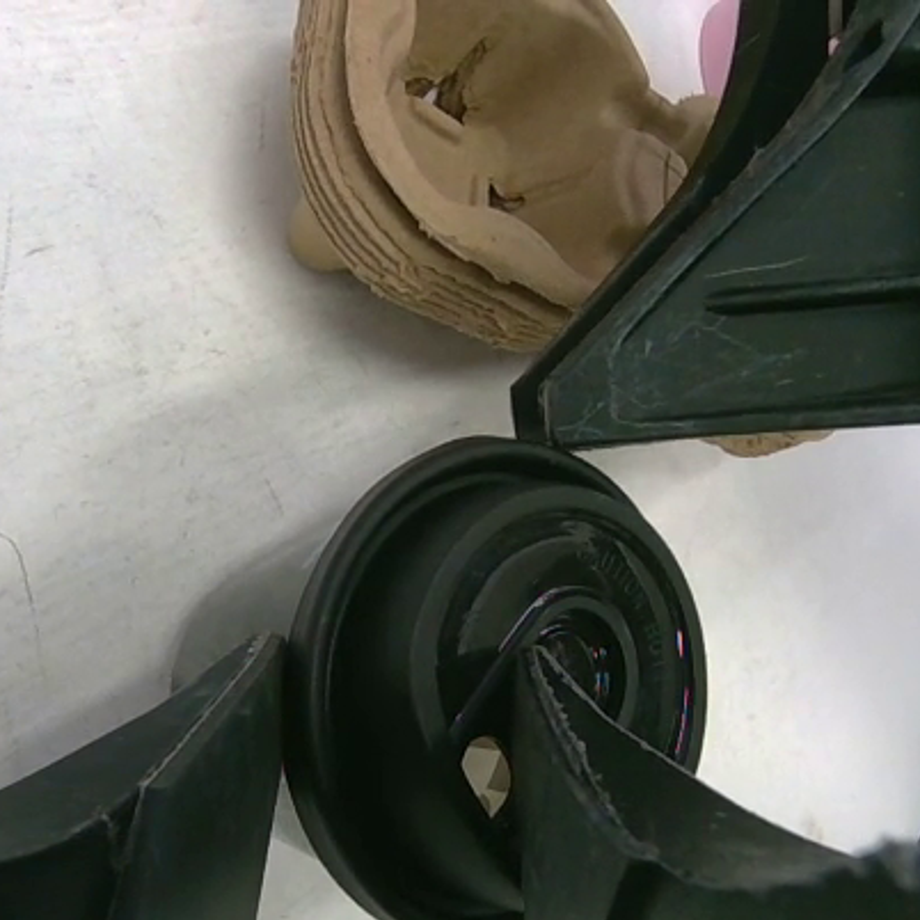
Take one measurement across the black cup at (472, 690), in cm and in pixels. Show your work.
Real size ~ 8.0 cm
Endpoints: (316, 854), (642, 515)
Apparent size = sqrt((642 - 316)**2 + (854 - 515)**2) = 470 px
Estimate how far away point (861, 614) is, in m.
0.422
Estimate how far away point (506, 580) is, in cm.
14.1
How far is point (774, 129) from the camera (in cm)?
18.4
